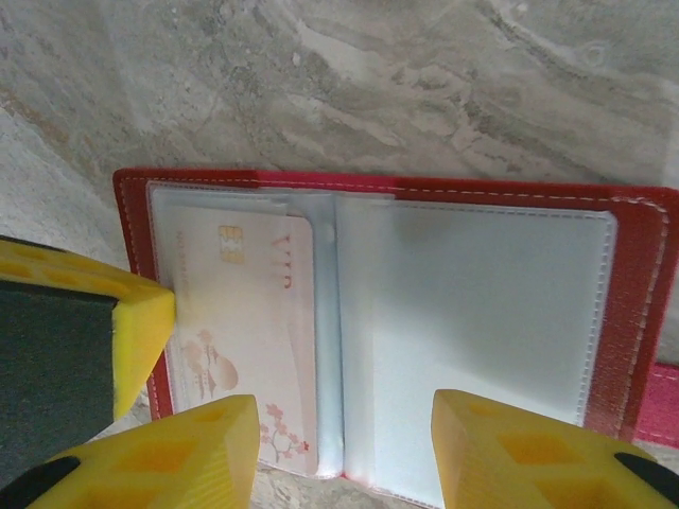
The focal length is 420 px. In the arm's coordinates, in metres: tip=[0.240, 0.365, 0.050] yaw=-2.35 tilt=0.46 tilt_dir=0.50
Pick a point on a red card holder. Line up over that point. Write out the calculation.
Red card holder: at (632, 402)
Going straight down, the gripper lands at: (385, 354)
Offset right in the image ~ 0.060 m
Offset up in the image ~ -0.002 m
Image right, in the arm's axes = (cos(yaw), sin(yaw)) = (cos(-2.35), sin(-2.35)) = (-0.703, -0.711)
Image up, in the arm's axes = (-sin(yaw), cos(yaw)) = (0.711, -0.703)
Move = offset right * image right + offset up * image up = 0.060 * (-0.703, -0.711) + (-0.002) * (0.711, -0.703) = (-0.044, -0.041) m
New position = tip + move = (0.240, 0.365) + (-0.044, -0.041) = (0.196, 0.324) m
Length of the move = sqrt((-0.044)**2 + (-0.041)**2) = 0.060 m
Lined up before moving (within 0.02 m)? 0.060 >= 0.02, so no
